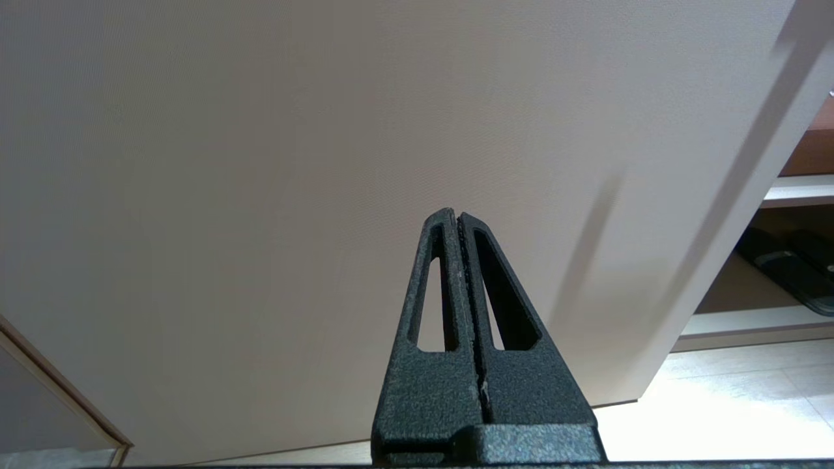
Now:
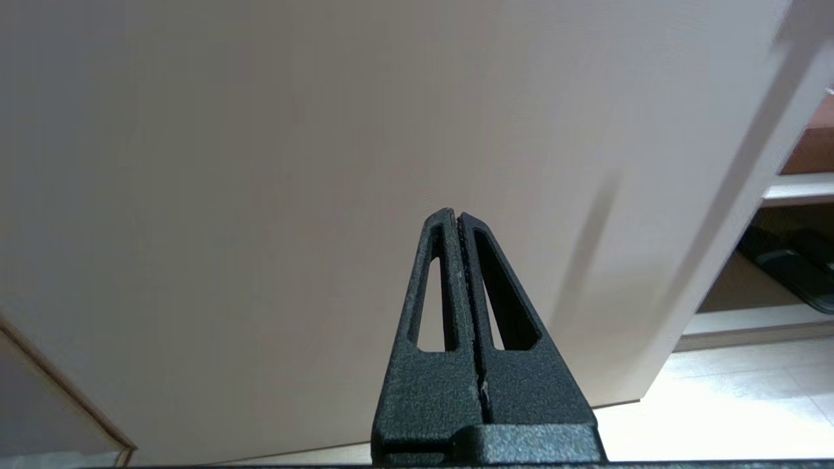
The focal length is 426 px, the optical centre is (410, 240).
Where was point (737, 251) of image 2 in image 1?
[736, 253]
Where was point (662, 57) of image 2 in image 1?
[664, 58]
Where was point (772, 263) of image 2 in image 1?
[770, 264]
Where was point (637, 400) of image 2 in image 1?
[635, 400]
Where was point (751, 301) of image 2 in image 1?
[749, 302]
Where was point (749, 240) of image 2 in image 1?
[747, 241]
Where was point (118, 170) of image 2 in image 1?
[115, 167]
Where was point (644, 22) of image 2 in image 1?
[647, 22]
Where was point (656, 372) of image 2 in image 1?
[654, 373]
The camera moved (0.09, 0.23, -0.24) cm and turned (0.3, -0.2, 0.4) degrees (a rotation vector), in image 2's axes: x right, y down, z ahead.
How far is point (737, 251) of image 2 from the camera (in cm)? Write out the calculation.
Same point in image 1: (736, 253)
Lens distortion: too large to triangulate
Depth by eye: about 105.5 cm
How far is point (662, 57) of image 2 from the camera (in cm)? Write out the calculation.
Same point in image 1: (664, 58)
Lens distortion: small
Without the rotation = (664, 58) rotated by (-0.3, 0.2, -0.4) degrees = (664, 58)
Disparity in x = 664 - 662 = 2 px, too small to triangulate
Depth by eye: about 39.6 cm
